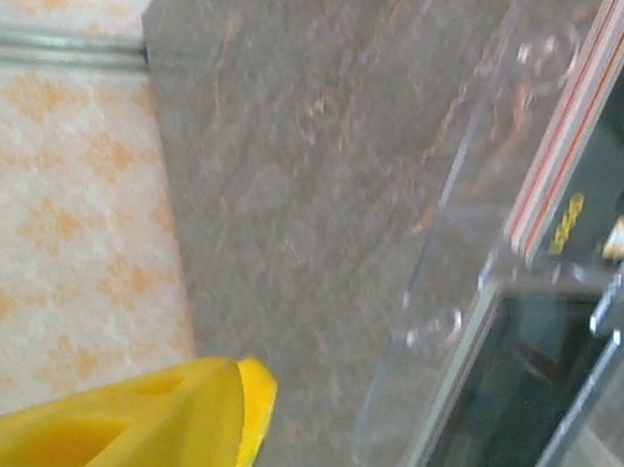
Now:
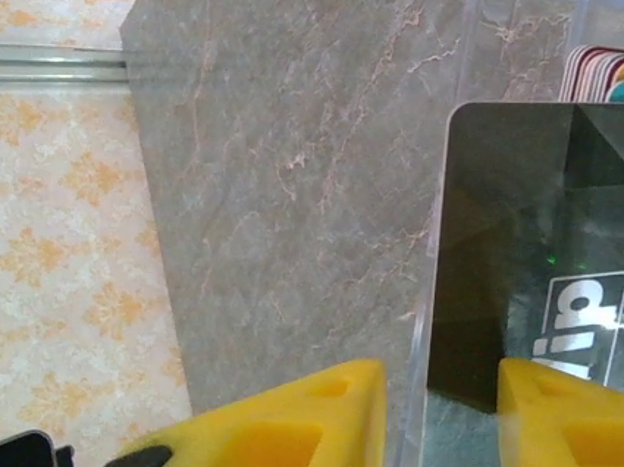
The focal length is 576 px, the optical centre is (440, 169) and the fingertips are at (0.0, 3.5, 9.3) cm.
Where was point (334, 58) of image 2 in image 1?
[354, 9]
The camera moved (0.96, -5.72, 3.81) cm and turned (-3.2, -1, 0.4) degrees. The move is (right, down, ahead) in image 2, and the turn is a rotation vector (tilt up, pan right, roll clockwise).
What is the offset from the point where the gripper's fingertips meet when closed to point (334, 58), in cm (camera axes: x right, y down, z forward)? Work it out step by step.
In image 1: (354, 9)
Lens distortion: small
Corrected for the turn = (354, 9) rotated by (3.2, 1, -0.4) degrees = (362, -25)
Shift in y = -25 − 58 = -83 px
Pixels from centre = -25 − 169 = -194 px
Depth = (focal length × move down − pixels from centre × move ahead) ÷ shift = (576 × (-5.72) − (-194) × 3.81) ÷ (-83) = (-3294.72 − (-739.14)) ÷ (-83) = -2555.58 ÷ (-83) = 30.8 cm
Right of the camera = (x − centre x) × depth ÷ focal length = (334 − 440) × 30.8 ÷ 576 = -5.7 cm
Down from the camera = (y − centre y) × depth ÷ focal length = (58 − 169) × 30.8 ÷ 576 = -5.9 cm
From the fingertips = (right, down, depth) − fingertips = (-5.7, -5.9, 30.8) − (0.0, 3.5, 9.3) = (-5.7, -9.4, 21.5) cm
Between the fingers? no
